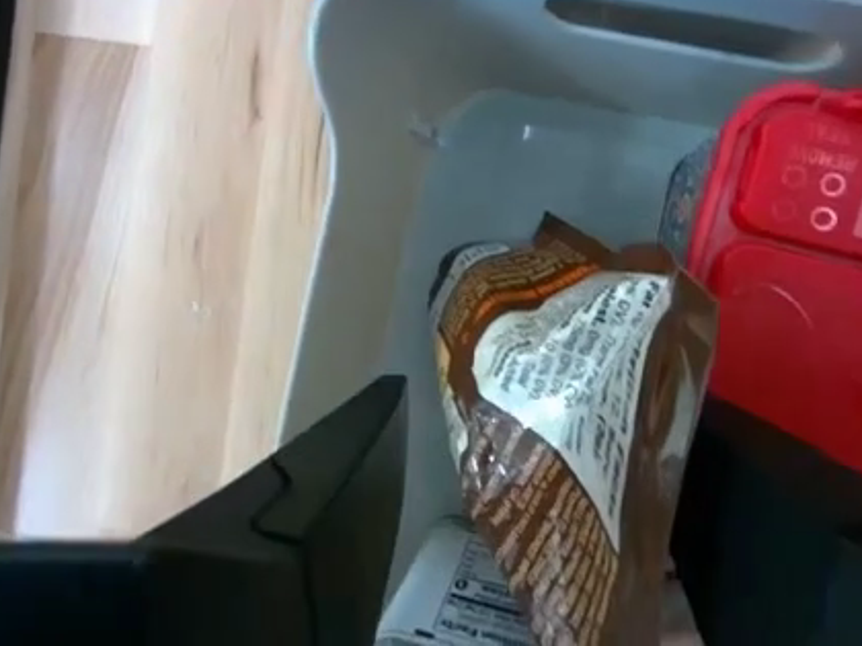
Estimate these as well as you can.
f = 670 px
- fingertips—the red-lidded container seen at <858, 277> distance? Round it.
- 0.06 m
